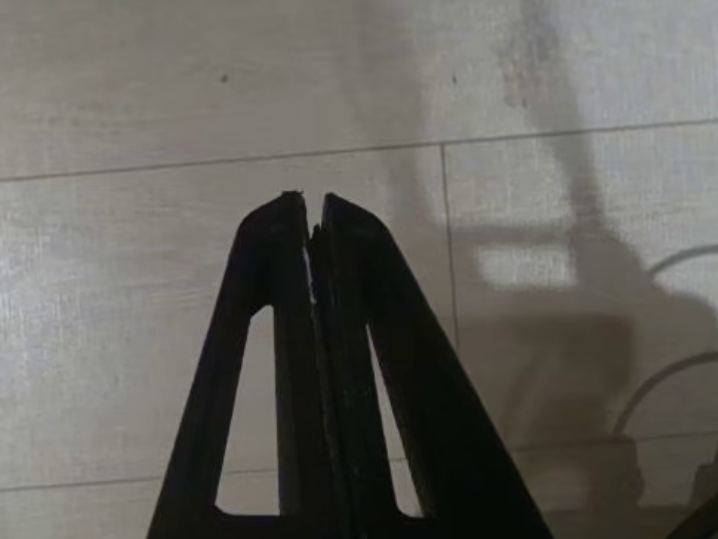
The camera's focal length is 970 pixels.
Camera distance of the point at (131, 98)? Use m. around 0.592 m
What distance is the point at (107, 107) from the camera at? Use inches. around 23.2 in
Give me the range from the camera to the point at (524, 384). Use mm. around 624 mm
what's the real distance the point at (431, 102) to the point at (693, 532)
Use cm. around 29.3 cm
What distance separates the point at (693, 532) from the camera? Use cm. around 44.9 cm
